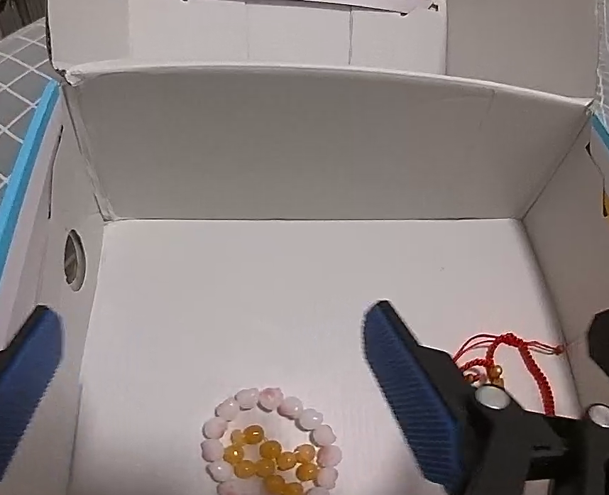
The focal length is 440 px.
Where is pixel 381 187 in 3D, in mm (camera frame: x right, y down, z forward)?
(51, -38, 282)

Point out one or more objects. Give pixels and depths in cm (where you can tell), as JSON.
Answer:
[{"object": "amber bead bracelet", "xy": [268, 464]}, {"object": "white cardboard box", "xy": [320, 172], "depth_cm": 26.4}]

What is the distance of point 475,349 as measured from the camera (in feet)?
0.874

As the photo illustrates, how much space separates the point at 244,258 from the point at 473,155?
164mm

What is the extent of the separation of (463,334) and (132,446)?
0.686 feet

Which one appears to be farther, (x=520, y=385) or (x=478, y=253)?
(x=478, y=253)

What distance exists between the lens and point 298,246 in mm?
288

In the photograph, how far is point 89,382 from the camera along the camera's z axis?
8.44 inches

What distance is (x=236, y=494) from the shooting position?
0.196 m

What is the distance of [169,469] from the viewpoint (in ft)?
0.655

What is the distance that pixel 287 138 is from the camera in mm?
237

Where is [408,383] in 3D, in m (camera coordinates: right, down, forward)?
(0.024, 0.030, 0.091)

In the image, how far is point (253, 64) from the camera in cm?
19.6

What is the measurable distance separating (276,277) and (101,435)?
0.462ft

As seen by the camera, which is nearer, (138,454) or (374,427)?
(138,454)

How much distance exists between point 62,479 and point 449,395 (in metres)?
0.196

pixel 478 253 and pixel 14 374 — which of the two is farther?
pixel 478 253

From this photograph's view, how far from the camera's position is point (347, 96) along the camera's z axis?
0.218 m
